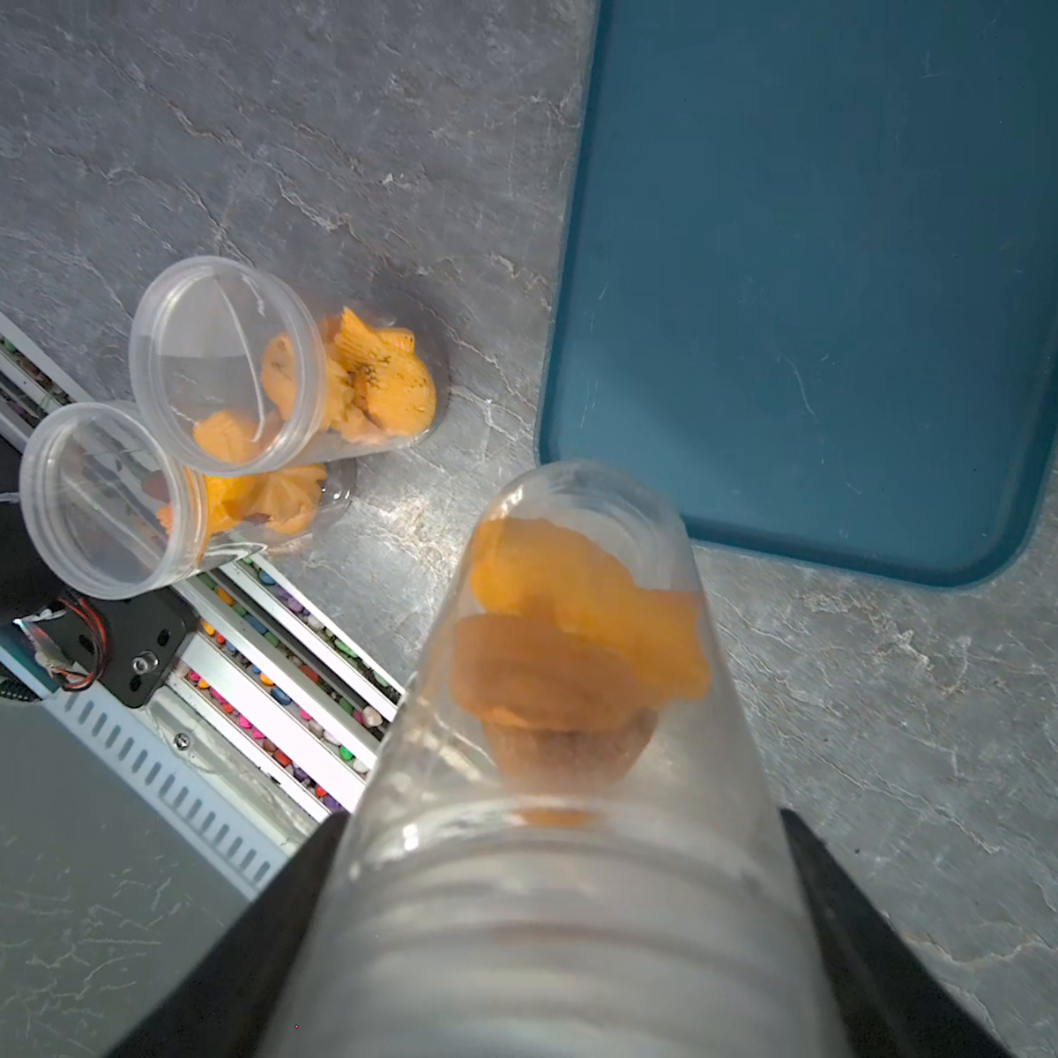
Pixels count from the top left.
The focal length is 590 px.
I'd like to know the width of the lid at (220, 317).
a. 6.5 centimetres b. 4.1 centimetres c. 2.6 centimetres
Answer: a
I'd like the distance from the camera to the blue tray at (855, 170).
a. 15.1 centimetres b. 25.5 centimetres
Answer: b
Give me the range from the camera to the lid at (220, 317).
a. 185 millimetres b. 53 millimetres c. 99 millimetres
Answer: a
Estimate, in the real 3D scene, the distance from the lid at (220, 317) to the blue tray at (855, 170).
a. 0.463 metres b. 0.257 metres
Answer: b
